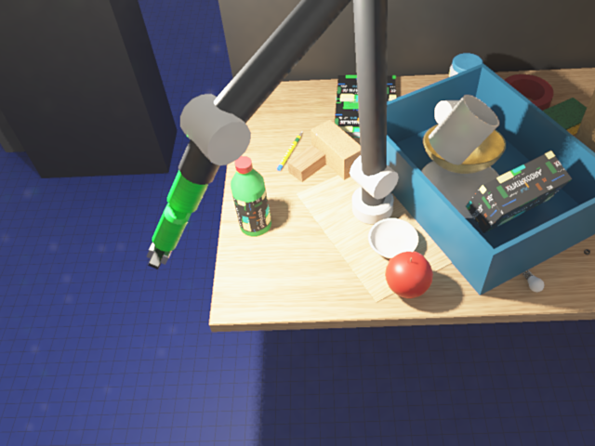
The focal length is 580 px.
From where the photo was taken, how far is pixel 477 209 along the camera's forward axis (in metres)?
1.044

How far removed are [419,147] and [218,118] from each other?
665 mm

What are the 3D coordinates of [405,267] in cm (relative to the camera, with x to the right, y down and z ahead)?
(17.9, 7.3, 95.6)

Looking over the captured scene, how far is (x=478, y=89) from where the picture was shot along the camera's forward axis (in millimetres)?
1248

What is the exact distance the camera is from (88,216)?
198.8cm

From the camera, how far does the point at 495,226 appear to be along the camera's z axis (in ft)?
3.465

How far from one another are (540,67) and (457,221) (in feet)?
2.133

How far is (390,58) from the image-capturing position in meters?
1.374

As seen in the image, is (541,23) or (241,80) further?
(541,23)

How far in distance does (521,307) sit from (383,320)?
235 millimetres

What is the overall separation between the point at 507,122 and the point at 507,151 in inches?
2.44

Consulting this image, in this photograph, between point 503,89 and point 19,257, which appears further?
point 19,257

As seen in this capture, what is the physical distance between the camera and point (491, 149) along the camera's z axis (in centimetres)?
114.9

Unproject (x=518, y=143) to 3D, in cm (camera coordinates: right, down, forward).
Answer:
(46.0, -16.6, 119.8)

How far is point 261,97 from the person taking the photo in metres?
0.694

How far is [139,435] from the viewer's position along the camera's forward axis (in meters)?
1.503
